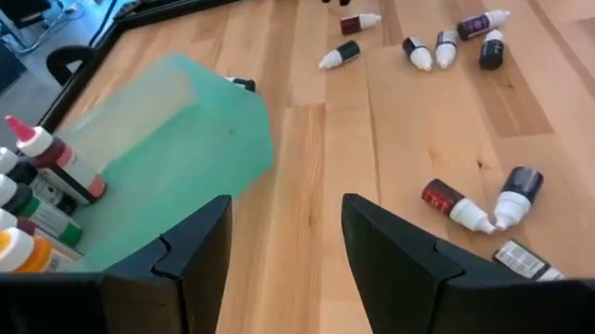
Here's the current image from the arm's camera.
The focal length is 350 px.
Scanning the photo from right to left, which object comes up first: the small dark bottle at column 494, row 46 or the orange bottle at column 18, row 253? the small dark bottle
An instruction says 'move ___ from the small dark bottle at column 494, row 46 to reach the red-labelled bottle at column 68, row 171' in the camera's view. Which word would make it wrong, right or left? right
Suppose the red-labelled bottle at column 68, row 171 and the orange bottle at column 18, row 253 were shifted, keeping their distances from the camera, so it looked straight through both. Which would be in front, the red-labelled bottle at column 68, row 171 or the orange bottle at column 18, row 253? the orange bottle
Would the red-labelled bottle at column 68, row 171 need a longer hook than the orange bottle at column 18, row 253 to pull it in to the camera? yes
